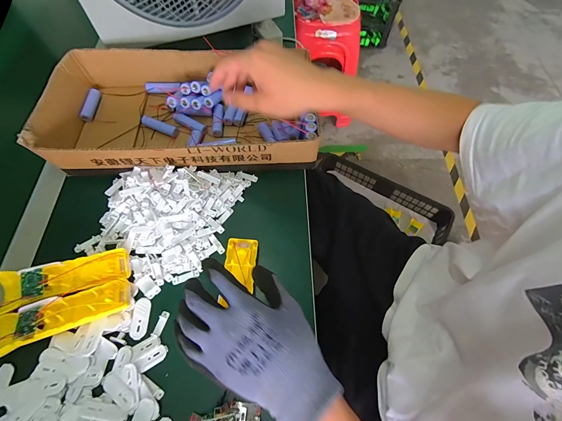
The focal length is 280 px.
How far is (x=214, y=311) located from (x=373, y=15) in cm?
190.1

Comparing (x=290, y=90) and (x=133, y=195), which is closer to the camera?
(x=290, y=90)

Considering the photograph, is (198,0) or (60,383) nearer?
(60,383)

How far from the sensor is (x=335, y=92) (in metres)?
0.332

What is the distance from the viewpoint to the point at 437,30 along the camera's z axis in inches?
70.31

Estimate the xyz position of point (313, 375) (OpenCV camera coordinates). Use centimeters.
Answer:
(2.7, 13.7, 23.1)

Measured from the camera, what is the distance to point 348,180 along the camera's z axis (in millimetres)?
1295

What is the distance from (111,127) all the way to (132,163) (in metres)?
0.120

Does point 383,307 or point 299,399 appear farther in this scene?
point 383,307

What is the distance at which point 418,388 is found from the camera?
0.372 m

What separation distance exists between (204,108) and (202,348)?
1.279 feet

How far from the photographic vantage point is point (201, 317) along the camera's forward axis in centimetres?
25.4

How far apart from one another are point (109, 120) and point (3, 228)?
82.6cm

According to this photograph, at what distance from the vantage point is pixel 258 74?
31.8cm

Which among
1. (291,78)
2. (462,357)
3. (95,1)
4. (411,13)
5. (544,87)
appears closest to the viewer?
(291,78)

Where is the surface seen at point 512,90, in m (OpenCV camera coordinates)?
(1.294, -0.672, 1.505)

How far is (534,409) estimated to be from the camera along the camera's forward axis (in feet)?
0.767

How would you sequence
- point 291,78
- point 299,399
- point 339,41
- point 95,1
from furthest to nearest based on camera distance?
point 339,41 → point 95,1 → point 291,78 → point 299,399

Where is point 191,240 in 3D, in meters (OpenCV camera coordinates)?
(-0.129, 0.043, 0.408)

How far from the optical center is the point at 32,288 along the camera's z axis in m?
0.359

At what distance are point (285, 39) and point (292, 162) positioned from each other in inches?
13.86

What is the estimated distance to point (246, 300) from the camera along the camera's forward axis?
9.97 inches

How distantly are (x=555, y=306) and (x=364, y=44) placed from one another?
73.44 inches
